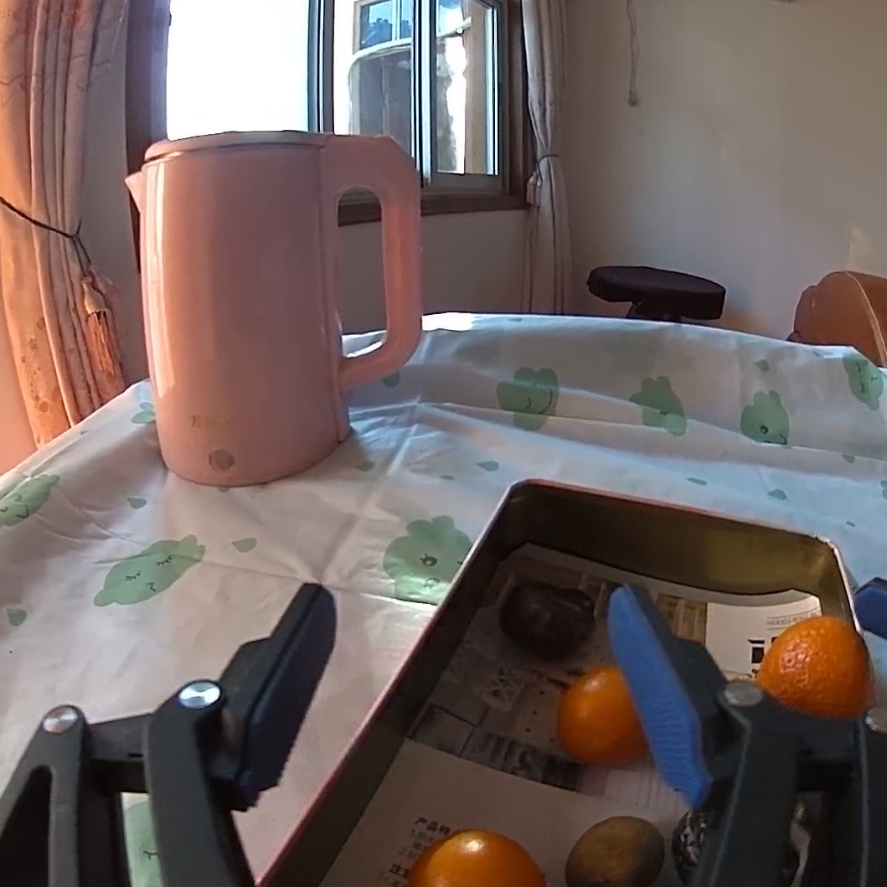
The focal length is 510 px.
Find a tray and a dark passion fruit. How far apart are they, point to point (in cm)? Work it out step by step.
Tray: at (652, 511), depth: about 20.8 cm
Dark passion fruit: at (548, 618), depth: about 17.9 cm
Gap in the image plane: about 6.1 cm
Depth gap = 20.8 - 17.9 = 2.9 cm
Total distance = sqrt(gap in the image plane^2 + depth gap^2) = sqrt(6.1^2 + 2.9^2) = 6.8 cm
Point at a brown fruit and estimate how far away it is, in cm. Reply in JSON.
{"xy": [615, 857], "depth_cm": 10.2}
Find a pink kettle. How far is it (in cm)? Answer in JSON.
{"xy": [271, 308], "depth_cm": 27.5}
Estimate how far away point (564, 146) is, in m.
2.11
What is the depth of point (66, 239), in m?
0.56
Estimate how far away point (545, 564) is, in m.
0.23
